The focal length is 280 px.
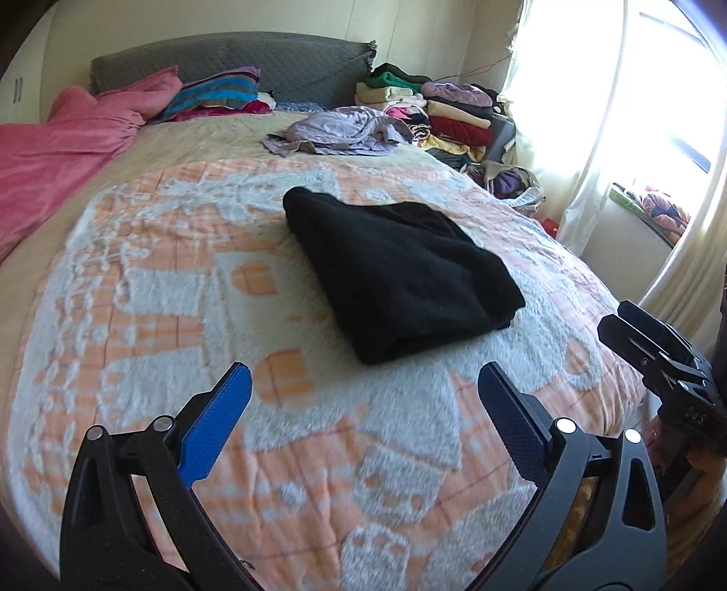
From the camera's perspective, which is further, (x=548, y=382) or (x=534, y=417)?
(x=548, y=382)

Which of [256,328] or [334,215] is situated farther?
[334,215]

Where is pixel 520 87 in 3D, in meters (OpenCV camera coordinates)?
(1.155, -1.485, 1.417)

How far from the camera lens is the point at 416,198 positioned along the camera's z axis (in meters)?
0.542

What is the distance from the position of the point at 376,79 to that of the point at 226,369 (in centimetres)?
198.7

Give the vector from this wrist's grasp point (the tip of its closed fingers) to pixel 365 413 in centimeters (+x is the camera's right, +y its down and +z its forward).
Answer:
(0.2, 5.3, 5.6)

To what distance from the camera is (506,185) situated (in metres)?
1.411

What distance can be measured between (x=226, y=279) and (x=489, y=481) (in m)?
0.303

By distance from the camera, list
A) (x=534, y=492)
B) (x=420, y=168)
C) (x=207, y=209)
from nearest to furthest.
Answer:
(x=534, y=492), (x=207, y=209), (x=420, y=168)

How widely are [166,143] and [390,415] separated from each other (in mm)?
1055

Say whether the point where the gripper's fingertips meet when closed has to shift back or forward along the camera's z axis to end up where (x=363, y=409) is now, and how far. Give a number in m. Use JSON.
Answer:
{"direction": "forward", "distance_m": 0.058}

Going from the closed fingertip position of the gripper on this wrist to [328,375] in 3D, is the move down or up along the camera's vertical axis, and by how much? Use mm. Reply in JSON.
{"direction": "down", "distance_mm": 31}

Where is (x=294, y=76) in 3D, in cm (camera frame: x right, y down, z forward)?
(-47.1, -146.6, 147.1)

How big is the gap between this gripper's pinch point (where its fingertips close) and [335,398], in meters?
0.078

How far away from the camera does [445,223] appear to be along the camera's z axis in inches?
13.60

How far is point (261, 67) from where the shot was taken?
1350 mm

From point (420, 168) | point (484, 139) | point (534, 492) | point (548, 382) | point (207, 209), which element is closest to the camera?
point (534, 492)

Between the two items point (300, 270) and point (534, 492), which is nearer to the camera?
point (534, 492)

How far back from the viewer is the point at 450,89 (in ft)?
5.070

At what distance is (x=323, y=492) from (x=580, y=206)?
1.795 m

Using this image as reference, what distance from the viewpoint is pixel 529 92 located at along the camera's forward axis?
1361 mm

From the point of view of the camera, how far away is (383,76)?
1432 mm

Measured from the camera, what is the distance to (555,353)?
271 mm

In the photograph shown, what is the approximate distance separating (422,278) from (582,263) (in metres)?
0.559

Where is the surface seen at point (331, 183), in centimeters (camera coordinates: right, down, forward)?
(-6.0, -20.4, 51.0)

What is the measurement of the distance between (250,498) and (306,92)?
2.108 meters

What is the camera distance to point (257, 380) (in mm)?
192
